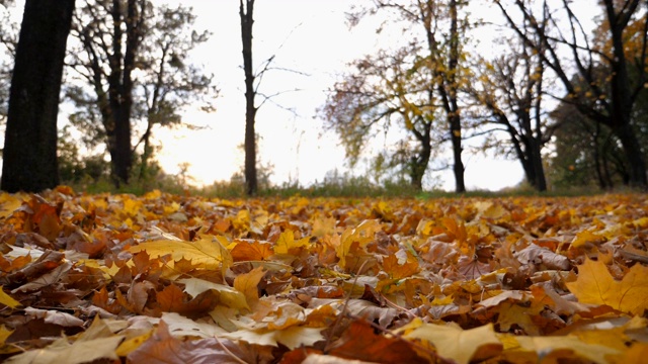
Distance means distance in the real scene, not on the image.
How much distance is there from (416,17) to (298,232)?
22.2 feet

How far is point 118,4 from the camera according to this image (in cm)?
1368

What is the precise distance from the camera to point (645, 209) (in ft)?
13.9

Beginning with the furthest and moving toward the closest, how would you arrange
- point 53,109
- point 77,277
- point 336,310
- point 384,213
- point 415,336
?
point 53,109 → point 384,213 → point 77,277 → point 336,310 → point 415,336

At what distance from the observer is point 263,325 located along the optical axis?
89 centimetres

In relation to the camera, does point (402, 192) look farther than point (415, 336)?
Yes

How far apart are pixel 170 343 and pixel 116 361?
10cm

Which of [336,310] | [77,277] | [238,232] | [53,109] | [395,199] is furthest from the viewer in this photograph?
[395,199]

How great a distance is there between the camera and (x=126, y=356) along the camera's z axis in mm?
767

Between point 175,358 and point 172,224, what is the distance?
1797 mm

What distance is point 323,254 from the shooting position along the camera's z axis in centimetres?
174

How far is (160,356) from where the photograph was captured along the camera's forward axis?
737 millimetres

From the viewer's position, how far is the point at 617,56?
12.9m

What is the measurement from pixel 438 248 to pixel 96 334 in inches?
55.8

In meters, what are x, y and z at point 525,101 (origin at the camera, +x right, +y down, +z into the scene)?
(8.76, -3.49, 19.55)

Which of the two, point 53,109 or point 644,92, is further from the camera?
point 644,92

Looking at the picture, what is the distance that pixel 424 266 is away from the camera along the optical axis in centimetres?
172

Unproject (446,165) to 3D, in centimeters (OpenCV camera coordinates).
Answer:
(817, -112, 3020)

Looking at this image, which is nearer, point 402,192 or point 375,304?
point 375,304

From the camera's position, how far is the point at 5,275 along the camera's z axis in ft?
4.05

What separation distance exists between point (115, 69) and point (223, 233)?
15658 millimetres

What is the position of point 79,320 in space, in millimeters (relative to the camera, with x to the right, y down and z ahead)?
(-542, 306, 999)

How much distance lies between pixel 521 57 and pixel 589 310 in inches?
973
